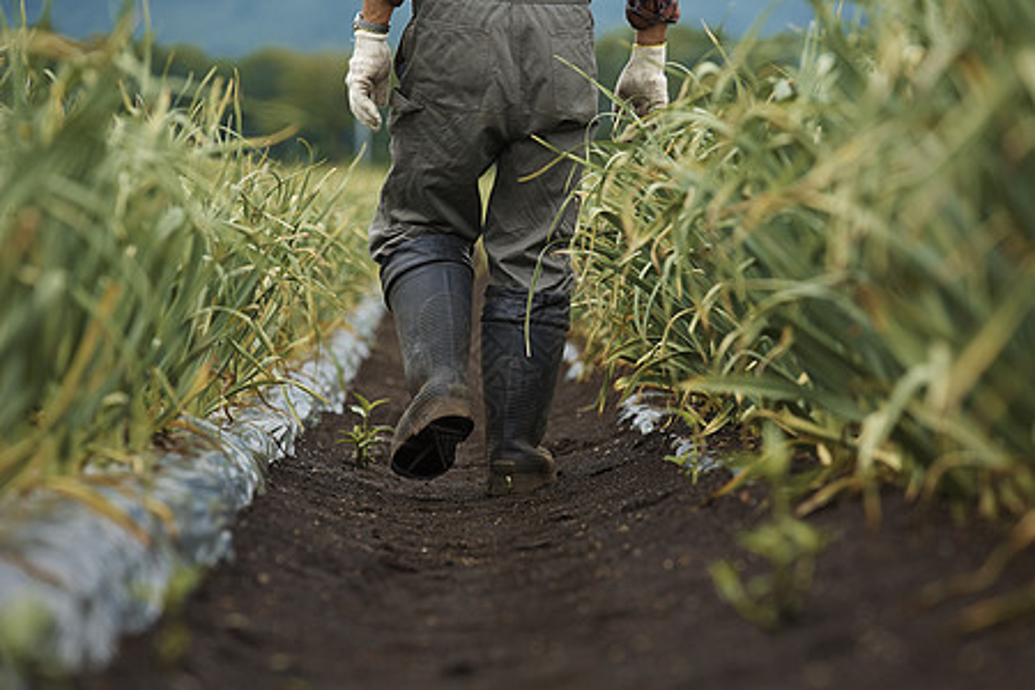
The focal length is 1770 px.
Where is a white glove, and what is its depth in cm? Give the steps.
Location: (369, 77)
Endpoints: (369, 127), (371, 33)
Span in the image = √((371 − 369)² + (127 − 33)²) = 94 px
Actual span ≈ 19.0 cm
Distance = focal length × actual span ÷ span in the image = 1770 × 19.0 ÷ 94 = 357.8 cm
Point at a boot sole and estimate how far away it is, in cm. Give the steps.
Location: (431, 447)
Endpoints: (396, 472), (472, 419)
Span in the image = √((472 − 396)² + (472 − 419)²) = 93 px
Actual span ≈ 17.6 cm
Distance = focal length × actual span ÷ span in the image = 1770 × 17.6 ÷ 93 = 335.0 cm
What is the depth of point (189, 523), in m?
2.563
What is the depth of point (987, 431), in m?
2.313
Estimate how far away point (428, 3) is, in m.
3.427
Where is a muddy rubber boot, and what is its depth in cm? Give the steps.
Location: (433, 366)
Endpoints: (428, 477), (435, 263)
Span in the image = √((435 − 428)² + (477 − 263)²) = 214 px
Actual span ≈ 41.4 cm
Distance = focal length × actual span ÷ span in the image = 1770 × 41.4 ÷ 214 = 342.4 cm
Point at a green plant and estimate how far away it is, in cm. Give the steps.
Location: (773, 548)
Endpoints: (767, 626), (778, 431)
Span in the image = √((778 − 767)² + (626 − 431)²) = 195 px
Actual span ≈ 25.4 cm
Distance = focal length × actual span ÷ span in the image = 1770 × 25.4 ÷ 195 = 230.6 cm
